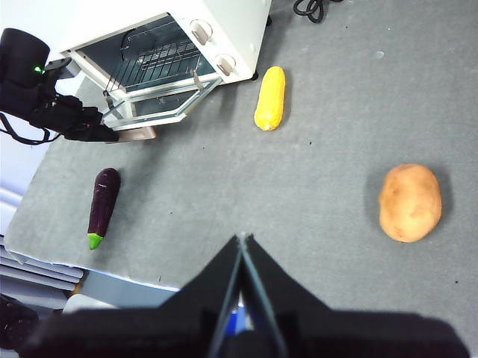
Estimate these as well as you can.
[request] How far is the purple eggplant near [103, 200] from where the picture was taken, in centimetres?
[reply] 67.0cm, roughly.
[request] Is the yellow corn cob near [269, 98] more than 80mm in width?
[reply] no
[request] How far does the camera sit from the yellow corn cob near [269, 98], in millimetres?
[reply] 562mm or so.
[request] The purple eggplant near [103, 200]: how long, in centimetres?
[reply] 16.3cm.
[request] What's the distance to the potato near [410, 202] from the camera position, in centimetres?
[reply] 36.4cm, roughly.
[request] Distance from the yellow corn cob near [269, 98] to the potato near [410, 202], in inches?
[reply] Straight line: 11.4in.
